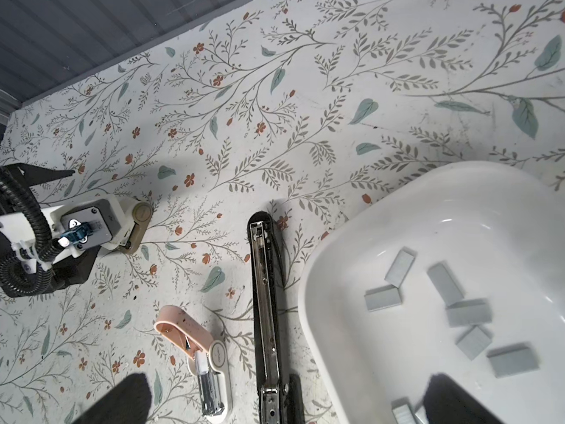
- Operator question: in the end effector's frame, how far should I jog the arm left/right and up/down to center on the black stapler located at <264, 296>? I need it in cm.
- 1.9 centimetres to the left, 7.6 centimetres down
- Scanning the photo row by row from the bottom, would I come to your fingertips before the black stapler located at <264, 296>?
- yes
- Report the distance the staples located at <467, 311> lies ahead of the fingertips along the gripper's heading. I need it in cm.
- about 9.6 centimetres
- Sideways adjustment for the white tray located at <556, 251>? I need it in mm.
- 164 millimetres to the right
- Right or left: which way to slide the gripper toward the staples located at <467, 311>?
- right
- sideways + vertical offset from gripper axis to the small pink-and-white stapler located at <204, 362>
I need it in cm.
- 7.5 centimetres to the left, 13.7 centimetres down
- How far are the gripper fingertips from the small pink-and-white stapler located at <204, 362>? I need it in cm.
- about 20.0 centimetres
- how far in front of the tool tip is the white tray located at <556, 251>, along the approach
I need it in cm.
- about 8.4 centimetres
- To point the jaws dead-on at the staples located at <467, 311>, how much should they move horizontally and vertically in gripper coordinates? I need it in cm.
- 13.3 centimetres to the right, 5.7 centimetres down
